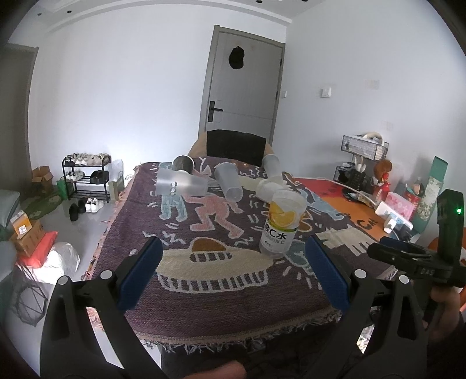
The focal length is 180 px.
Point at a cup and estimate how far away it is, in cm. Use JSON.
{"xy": [225, 173], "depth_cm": 59.4}
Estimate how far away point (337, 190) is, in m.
0.82
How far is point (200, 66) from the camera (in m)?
1.59
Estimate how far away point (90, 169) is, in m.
1.62
